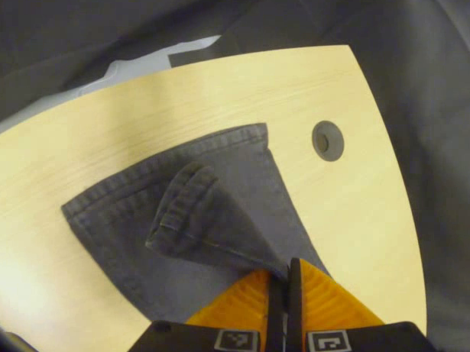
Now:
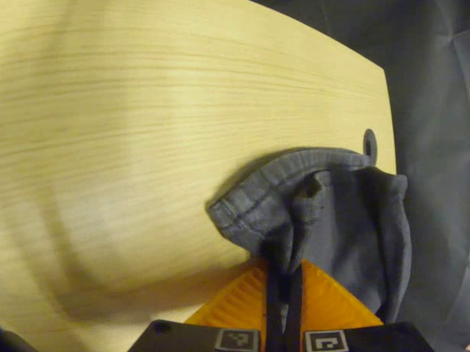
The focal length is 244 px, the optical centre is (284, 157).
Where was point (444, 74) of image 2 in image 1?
[430, 24]
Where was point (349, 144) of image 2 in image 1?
[289, 148]
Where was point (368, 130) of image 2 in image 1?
[321, 123]
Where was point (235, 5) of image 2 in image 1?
[110, 98]
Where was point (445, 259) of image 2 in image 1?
out of view
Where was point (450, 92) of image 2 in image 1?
[443, 43]
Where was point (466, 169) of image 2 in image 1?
out of view
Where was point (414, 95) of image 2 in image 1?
[407, 56]
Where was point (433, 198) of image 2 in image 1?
[457, 166]
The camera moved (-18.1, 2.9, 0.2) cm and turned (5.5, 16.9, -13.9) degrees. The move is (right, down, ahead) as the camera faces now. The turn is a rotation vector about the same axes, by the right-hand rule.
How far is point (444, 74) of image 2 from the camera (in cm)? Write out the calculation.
In image 1: (430, 24)
Lens distortion: too large to triangulate
Estimated depth: about 57.4 cm
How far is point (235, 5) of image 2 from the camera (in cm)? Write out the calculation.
In image 1: (110, 98)
Lens distortion: too large to triangulate
Estimated depth: about 15.3 cm
